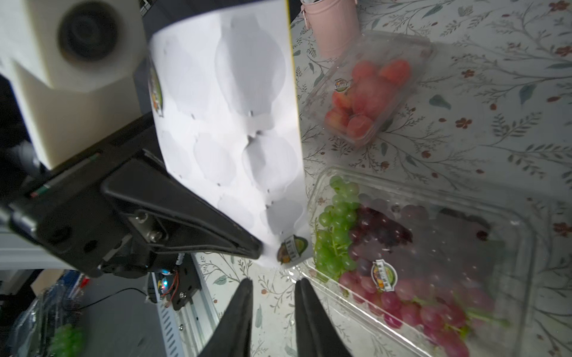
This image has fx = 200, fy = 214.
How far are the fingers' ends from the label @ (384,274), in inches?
5.3 inches
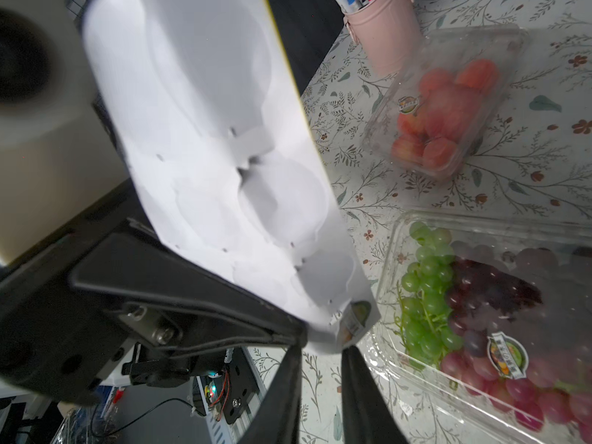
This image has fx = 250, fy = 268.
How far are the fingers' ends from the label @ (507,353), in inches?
5.2 inches
